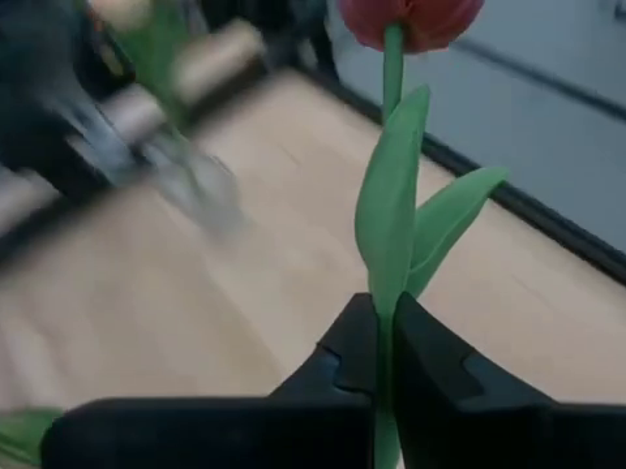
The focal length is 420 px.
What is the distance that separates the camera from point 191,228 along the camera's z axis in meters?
0.562

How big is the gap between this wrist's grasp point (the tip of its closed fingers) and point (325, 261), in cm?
37.8

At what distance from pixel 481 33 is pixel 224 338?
207.3cm

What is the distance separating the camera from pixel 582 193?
1.406 meters

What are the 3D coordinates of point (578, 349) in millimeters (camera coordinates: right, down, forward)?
(246, 107, 369)

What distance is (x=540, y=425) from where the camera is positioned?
0.120 feet

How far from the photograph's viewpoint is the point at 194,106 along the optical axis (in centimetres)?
67.1

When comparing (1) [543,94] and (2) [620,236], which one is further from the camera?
(1) [543,94]

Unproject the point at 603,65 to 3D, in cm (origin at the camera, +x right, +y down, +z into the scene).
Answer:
(123.8, -72.2, 169.2)

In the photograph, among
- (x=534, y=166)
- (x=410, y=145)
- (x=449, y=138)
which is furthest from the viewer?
(x=449, y=138)

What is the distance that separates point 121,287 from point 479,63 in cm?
186.8

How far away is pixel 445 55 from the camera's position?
1947 mm

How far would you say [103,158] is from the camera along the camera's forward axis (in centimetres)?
63.7

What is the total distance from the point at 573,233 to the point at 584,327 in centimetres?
9.9

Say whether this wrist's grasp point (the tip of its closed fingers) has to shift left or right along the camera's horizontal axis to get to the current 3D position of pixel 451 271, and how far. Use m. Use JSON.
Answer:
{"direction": "right", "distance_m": 0.130}

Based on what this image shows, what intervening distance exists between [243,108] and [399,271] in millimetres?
617

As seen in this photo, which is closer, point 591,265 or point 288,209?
point 591,265

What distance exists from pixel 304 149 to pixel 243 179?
94 mm

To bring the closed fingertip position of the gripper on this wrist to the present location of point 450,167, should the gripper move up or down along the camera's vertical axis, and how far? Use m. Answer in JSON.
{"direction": "up", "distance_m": 0.101}

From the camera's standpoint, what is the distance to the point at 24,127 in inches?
20.78

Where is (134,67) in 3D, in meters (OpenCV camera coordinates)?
(-0.145, -0.138, 0.357)

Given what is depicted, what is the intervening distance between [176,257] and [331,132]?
0.267 metres

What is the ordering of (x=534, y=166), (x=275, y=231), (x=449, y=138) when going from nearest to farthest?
(x=275, y=231) → (x=534, y=166) → (x=449, y=138)

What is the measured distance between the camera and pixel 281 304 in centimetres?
47.1

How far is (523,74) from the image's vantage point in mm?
1768

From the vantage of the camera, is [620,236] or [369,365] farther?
[620,236]

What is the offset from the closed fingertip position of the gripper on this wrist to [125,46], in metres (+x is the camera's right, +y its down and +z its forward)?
(-0.166, -0.168, 0.235)
